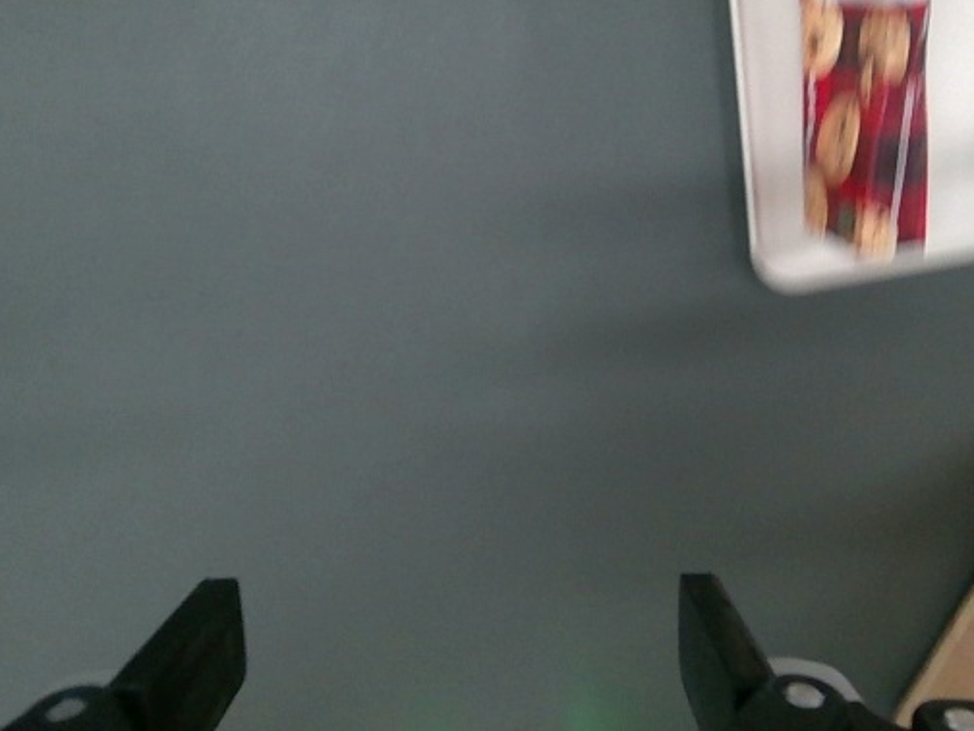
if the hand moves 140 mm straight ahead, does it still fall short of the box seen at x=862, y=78 yes
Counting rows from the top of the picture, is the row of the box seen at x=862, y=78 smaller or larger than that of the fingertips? smaller
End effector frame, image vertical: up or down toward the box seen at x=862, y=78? up
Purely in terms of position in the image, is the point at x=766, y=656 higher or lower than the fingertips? lower
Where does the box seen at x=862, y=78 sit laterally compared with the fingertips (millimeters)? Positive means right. 225
